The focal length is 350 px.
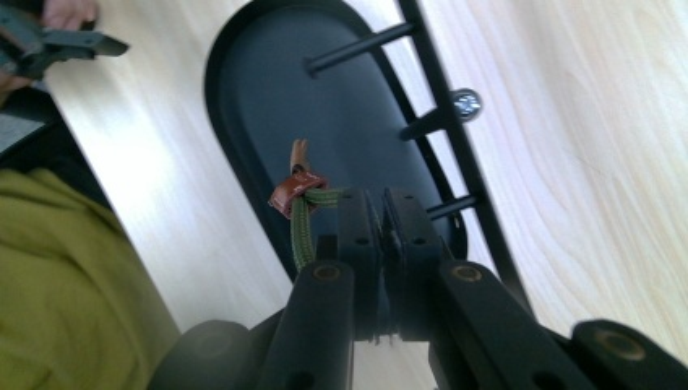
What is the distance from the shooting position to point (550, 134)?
0.30 meters

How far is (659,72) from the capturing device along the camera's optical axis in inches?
11.39

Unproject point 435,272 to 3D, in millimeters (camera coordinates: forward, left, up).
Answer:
(75, -20, -16)

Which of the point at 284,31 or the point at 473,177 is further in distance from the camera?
the point at 284,31

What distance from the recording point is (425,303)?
0.262ft

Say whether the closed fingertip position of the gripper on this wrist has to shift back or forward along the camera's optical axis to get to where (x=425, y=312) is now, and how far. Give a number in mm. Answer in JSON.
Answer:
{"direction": "back", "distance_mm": 32}

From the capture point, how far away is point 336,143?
311 millimetres

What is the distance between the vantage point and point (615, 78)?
0.958 feet

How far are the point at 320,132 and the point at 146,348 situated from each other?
310 millimetres

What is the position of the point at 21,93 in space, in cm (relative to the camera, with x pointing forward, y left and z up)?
(45.9, 42.0, 13.4)

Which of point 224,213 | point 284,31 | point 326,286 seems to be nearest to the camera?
point 326,286

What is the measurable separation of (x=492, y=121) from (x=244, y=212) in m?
0.23

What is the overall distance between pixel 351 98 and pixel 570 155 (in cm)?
19.6

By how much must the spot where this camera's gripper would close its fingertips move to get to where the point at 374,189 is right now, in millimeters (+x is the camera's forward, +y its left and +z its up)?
(202, -19, 14)

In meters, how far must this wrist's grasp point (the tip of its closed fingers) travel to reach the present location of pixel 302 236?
0.03

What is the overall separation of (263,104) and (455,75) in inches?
6.58

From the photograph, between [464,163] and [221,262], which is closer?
[464,163]

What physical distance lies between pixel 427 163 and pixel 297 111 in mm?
122

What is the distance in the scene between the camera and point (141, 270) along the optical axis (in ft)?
1.28

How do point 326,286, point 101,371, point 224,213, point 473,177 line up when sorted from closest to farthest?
point 326,286, point 473,177, point 224,213, point 101,371

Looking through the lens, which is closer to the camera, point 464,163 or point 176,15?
point 464,163

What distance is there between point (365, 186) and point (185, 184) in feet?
0.54

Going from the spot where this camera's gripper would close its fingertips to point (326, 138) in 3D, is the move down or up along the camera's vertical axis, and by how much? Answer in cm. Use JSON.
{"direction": "up", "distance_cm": 5.8}

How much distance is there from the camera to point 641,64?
0.949 ft

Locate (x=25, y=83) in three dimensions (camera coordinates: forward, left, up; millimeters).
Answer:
(306, 278, 98)

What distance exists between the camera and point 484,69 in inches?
11.71

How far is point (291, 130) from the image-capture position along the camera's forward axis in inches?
12.27
